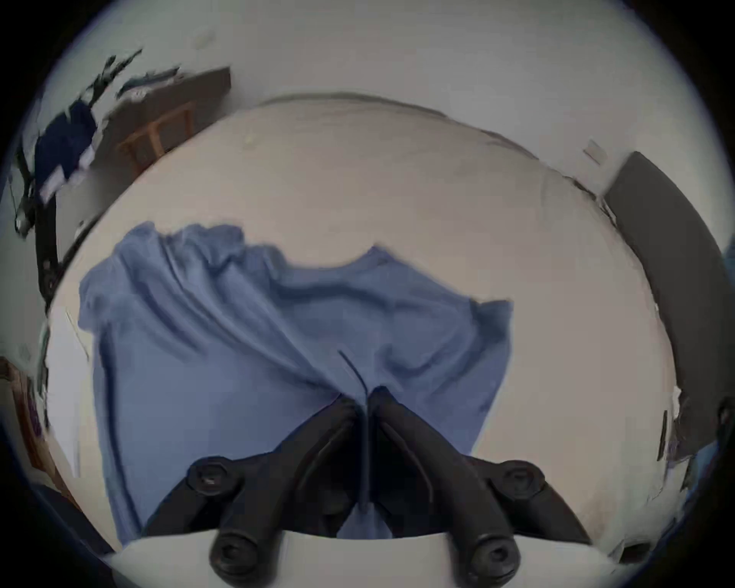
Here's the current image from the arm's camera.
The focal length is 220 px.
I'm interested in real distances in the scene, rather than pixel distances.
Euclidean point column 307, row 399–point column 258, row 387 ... 42 mm
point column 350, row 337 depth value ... 185 mm
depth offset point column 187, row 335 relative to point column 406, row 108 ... -589 mm
